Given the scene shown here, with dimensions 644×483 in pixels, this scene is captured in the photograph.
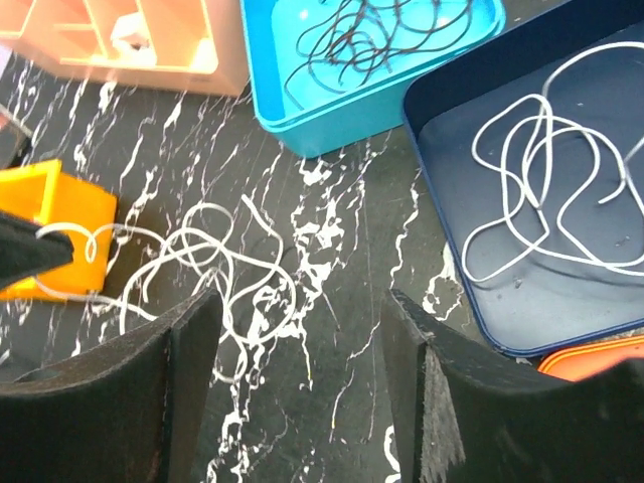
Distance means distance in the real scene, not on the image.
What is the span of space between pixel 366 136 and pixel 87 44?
0.371m

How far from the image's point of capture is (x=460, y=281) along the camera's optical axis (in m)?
0.299

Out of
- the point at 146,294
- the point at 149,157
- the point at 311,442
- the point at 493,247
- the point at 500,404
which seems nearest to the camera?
the point at 500,404

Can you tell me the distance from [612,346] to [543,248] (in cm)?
8.4

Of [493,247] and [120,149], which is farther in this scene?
[120,149]

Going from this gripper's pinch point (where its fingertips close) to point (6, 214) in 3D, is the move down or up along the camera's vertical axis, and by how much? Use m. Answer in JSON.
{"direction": "up", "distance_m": 0.033}

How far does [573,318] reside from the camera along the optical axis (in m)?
0.263

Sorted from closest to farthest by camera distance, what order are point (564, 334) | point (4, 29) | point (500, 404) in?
point (500, 404) < point (564, 334) < point (4, 29)

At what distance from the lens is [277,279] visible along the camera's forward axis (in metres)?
0.361

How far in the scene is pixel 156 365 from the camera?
0.089 metres

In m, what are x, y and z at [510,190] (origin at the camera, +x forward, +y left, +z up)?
(0.297, -0.128, 0.035)

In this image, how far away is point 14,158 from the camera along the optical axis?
56.2 cm

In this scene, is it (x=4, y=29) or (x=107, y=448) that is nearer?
(x=107, y=448)

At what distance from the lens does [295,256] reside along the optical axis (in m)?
0.358

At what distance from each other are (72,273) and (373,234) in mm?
291

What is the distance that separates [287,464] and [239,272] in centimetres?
15.7

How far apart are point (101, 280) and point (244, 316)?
17.9cm

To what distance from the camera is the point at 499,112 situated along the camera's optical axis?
12.30 inches

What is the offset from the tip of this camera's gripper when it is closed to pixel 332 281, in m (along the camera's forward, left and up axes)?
(0.190, -0.016, -0.012)

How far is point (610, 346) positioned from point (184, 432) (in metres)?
0.201

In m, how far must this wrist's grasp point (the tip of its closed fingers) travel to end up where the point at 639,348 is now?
0.174

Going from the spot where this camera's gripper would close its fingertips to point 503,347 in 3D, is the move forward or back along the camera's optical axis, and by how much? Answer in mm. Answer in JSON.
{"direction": "forward", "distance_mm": 111}

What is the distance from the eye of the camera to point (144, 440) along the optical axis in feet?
0.274

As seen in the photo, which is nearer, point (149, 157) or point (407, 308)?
point (407, 308)

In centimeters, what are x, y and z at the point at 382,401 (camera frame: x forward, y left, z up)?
(30.1, -4.2, -11.2)

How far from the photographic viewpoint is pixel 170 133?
0.456 metres

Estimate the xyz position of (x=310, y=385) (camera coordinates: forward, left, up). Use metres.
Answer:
(0.327, 0.009, -0.109)
